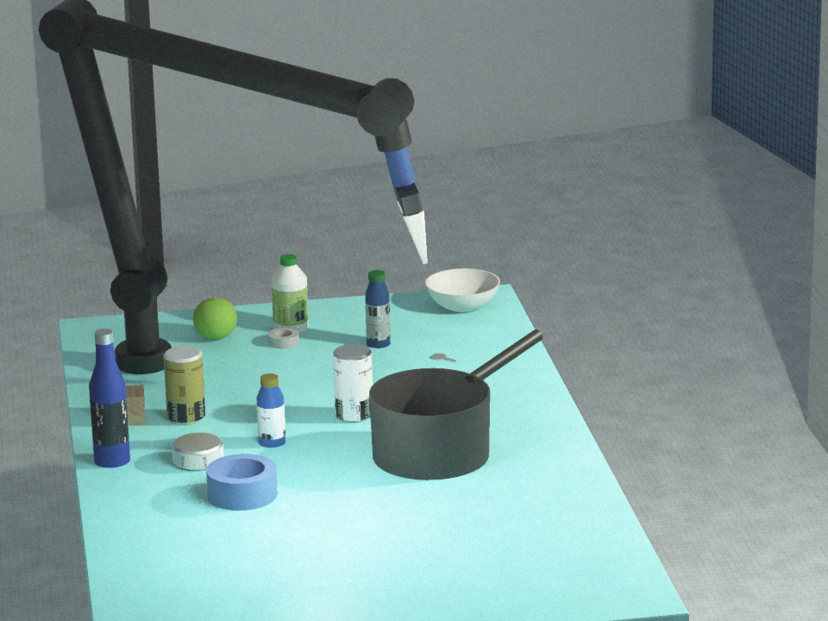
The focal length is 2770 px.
Prompt: How far does the camera sit from the can near [184, 385]? Reply in plain English.
Response: Maybe 470 cm.

Prompt: Compute the depth of the bottle near [377, 311] in camera coordinates. Reply in plain English.
Response: 500 cm or so.

Prompt: distance the surface at [665, 414] and the pot near [435, 418]
Reply in plain English.
Response: 202 cm or so.

Prompt: Could you estimate how far the pot near [435, 418] is from the camera? Reply in plain English.
Response: Maybe 446 cm.

Prompt: Please estimate how far the bottle near [377, 311] lies from the can near [184, 385]. Reply in plain English.
Response: Looks like 46 cm.

